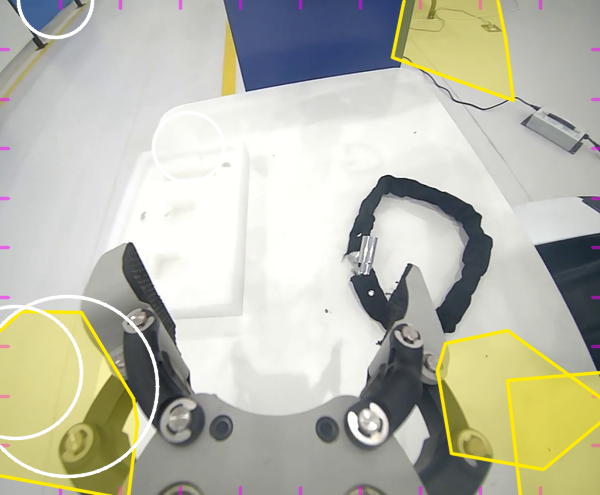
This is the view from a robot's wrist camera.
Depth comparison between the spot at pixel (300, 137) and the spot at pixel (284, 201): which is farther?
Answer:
spot at pixel (300, 137)
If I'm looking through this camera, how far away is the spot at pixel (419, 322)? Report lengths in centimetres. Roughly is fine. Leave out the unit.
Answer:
9
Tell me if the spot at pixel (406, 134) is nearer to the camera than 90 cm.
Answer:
yes
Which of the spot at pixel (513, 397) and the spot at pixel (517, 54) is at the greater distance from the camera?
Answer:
spot at pixel (517, 54)
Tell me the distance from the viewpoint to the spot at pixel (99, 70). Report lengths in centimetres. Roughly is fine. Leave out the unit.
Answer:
202
